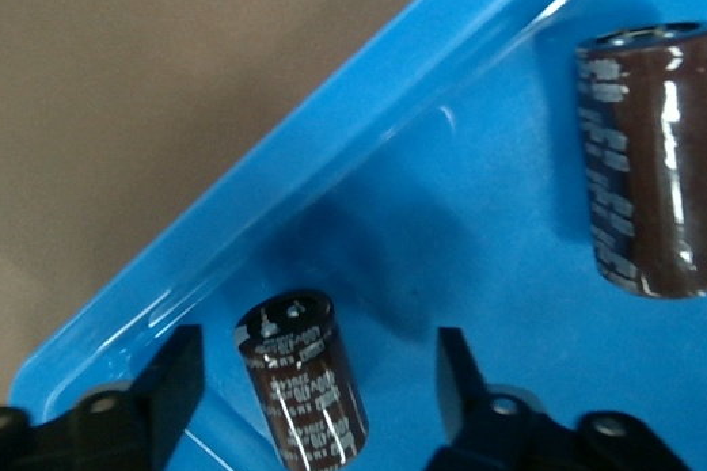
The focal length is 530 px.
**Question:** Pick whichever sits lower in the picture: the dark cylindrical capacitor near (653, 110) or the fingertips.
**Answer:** the fingertips

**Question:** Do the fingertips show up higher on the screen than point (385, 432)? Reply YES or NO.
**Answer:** YES

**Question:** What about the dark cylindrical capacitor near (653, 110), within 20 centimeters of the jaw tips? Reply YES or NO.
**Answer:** YES

